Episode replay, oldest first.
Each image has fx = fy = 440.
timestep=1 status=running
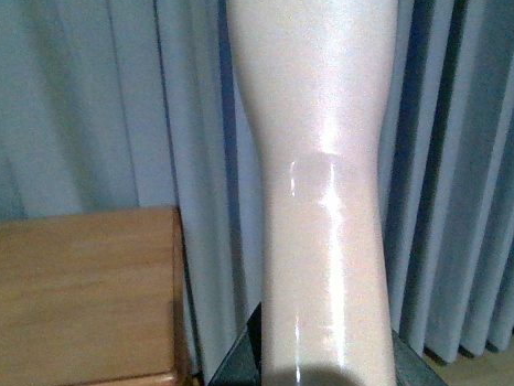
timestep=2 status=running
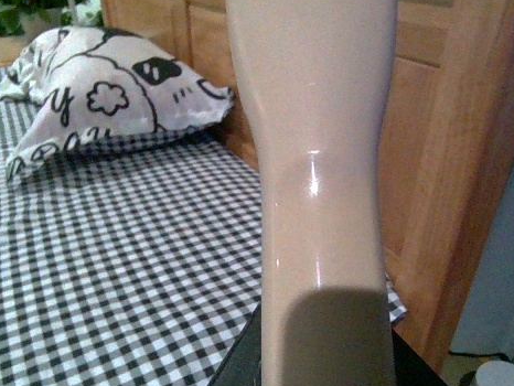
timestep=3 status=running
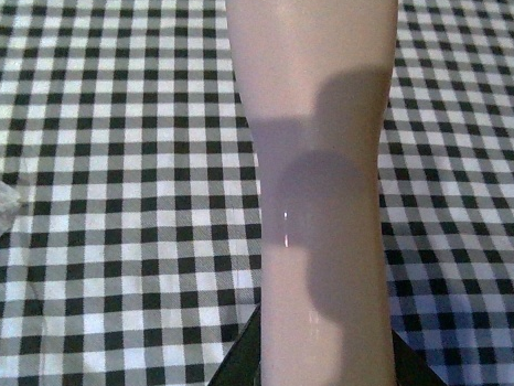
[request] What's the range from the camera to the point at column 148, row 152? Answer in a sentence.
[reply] The distance between the lens and the point at column 148, row 152 is 0.252 m.
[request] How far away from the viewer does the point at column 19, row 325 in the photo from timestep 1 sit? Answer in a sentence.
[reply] Measured from the camera, the point at column 19, row 325 in the photo from timestep 1 is 0.524 m away.
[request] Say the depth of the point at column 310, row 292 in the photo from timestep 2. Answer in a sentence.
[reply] The z-distance from the camera to the point at column 310, row 292 in the photo from timestep 2 is 0.072 m.
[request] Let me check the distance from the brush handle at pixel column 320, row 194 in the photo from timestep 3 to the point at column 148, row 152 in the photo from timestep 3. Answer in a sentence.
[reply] In the real scene, the brush handle at pixel column 320, row 194 in the photo from timestep 3 and the point at column 148, row 152 in the photo from timestep 3 are separated by 0.189 m, point to point.
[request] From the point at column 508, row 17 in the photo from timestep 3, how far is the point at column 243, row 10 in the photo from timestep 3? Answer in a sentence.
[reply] The point at column 243, row 10 in the photo from timestep 3 lies at a distance from the point at column 508, row 17 in the photo from timestep 3 of about 0.314 m.
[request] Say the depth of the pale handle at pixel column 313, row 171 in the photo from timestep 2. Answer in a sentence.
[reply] The distance between the lens and the pale handle at pixel column 313, row 171 in the photo from timestep 2 is 0.082 m.
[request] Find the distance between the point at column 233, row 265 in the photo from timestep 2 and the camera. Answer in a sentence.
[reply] The point at column 233, row 265 in the photo from timestep 2 lies at roughly 0.555 m from the camera.
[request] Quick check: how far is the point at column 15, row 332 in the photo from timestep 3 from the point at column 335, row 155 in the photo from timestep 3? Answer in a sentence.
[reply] From the point at column 15, row 332 in the photo from timestep 3 to the point at column 335, row 155 in the photo from timestep 3 it is 0.191 m.
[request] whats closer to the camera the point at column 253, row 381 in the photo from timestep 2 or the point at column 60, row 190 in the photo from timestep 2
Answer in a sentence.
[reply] Between the point at column 253, row 381 in the photo from timestep 2 and the point at column 60, row 190 in the photo from timestep 2, the one more in the foreground is the point at column 253, row 381 in the photo from timestep 2.
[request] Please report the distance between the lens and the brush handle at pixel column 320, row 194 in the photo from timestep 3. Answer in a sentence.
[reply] The distance from the camera to the brush handle at pixel column 320, row 194 in the photo from timestep 3 comes out to 0.078 m.
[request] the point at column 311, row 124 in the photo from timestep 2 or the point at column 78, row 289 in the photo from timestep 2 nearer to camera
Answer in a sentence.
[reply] For the point at column 311, row 124 in the photo from timestep 2 versus the point at column 78, row 289 in the photo from timestep 2, closer to the camera is the point at column 311, row 124 in the photo from timestep 2.
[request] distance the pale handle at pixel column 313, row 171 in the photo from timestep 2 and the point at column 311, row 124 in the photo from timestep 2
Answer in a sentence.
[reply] The distance from the pale handle at pixel column 313, row 171 in the photo from timestep 2 to the point at column 311, row 124 in the photo from timestep 2 is 0.010 m.
